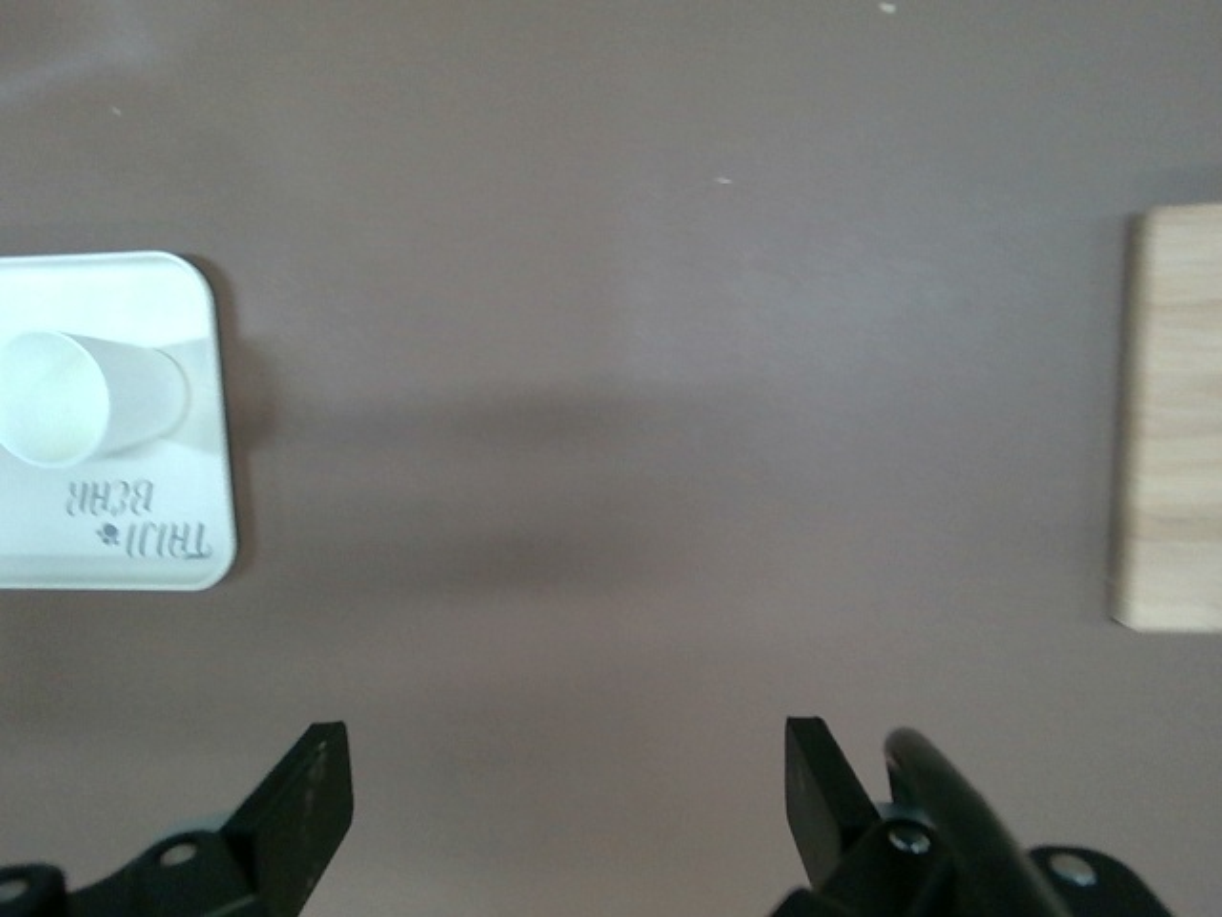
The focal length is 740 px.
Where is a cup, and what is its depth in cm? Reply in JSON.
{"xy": [83, 400], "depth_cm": 46.8}
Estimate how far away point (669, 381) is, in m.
0.448
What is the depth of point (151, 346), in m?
0.477
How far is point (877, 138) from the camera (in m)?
0.417
